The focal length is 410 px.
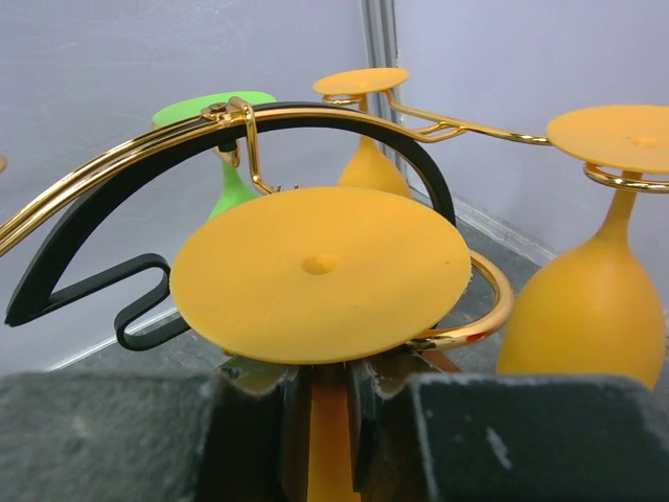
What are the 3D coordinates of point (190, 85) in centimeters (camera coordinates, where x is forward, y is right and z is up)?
(48.9, -17.3, 20.1)

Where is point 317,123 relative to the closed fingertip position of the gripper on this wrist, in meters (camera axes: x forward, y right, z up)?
(0.036, -0.006, 0.075)

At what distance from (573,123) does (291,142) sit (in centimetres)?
44.6

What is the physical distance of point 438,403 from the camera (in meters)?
0.034

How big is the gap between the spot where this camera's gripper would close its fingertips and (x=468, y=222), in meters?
0.458

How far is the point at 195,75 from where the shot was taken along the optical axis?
0.487 meters

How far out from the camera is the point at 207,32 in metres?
0.472

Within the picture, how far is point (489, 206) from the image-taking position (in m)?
0.531

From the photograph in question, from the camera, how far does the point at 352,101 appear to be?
0.952 feet

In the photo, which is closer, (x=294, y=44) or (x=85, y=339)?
(x=294, y=44)

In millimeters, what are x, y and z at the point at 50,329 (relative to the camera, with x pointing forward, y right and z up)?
(536, -377, -103)

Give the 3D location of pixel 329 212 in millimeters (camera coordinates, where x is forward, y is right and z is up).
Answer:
(123, -1, 12)

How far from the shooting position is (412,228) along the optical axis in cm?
11.3

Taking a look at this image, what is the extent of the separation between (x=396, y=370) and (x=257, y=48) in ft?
1.721

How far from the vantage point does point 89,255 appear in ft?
1.705

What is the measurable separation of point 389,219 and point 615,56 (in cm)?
32.6

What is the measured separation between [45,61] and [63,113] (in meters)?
0.051

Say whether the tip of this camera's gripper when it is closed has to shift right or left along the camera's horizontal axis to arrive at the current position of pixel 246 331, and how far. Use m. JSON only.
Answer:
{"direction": "left", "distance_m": 0.017}

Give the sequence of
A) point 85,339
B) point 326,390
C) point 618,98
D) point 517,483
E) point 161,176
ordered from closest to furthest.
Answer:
point 517,483 < point 326,390 < point 618,98 < point 161,176 < point 85,339

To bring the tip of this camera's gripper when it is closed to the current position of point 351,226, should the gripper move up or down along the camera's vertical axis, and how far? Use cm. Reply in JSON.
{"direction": "up", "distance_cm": 2.4}

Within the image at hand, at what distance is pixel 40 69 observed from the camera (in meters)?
0.412

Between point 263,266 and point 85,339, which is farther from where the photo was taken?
point 85,339

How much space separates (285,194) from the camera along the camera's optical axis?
132 mm

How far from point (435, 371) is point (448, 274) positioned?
2.8 centimetres

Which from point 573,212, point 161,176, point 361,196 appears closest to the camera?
point 361,196
